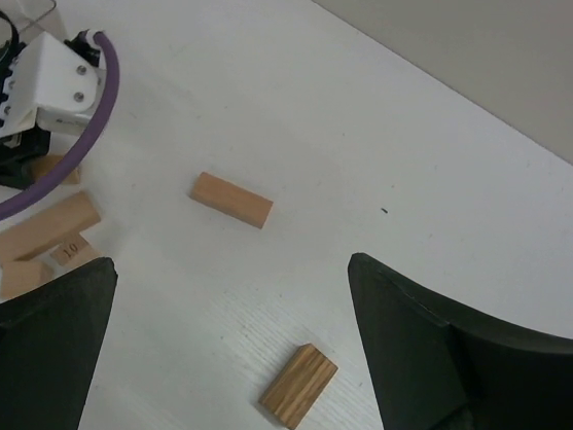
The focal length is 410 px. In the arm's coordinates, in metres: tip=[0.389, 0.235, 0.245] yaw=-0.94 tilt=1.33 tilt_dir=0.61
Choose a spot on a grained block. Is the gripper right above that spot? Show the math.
Grained block: pixel (297, 386)
Spot straight below the gripper: (215, 346)
Error right in the picture ≈ 0.063 m
Error up in the picture ≈ -0.032 m
Picture right, in the arm's axes = (cos(yaw), sin(yaw)) = (cos(-0.94), sin(-0.94)) = (0.590, -0.808)
Picture up, in the arm's axes = (-sin(yaw), cos(yaw)) = (0.808, 0.590)
Move = error right × picture right + error up × picture up = 0.063 × (0.590, -0.808) + (-0.032) × (0.808, 0.590) = (0.011, -0.070) m
New position = tip + move = (0.389, 0.235) + (0.011, -0.070) = (0.400, 0.165) m
Distance to move = √(0.011² + (-0.070)²) = 0.071 m
Lined up (within 0.02 m)? 0.071 ≥ 0.02, so no
